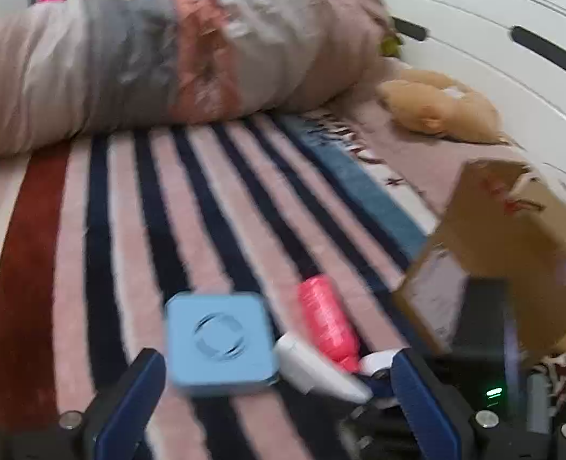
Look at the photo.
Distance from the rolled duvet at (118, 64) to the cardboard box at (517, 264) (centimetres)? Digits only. 53.6
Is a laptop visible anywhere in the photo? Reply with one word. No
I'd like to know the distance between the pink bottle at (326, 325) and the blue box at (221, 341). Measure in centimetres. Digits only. 9.0
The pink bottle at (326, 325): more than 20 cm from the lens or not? Yes.
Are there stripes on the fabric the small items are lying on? Yes, it is striped.
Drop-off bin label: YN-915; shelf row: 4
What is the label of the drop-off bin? The drop-off bin's label is YN-915.
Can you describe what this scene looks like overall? The camera looks over a bed with a striped cover, with a few small items lying near the gripper. Bulky bedding is bunched up at the far end, and a tan plush toy and an open cardboard box are off to the right.
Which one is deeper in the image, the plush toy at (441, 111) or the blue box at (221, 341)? plush toy
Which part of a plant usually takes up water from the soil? The roots usually take up water from the soil.
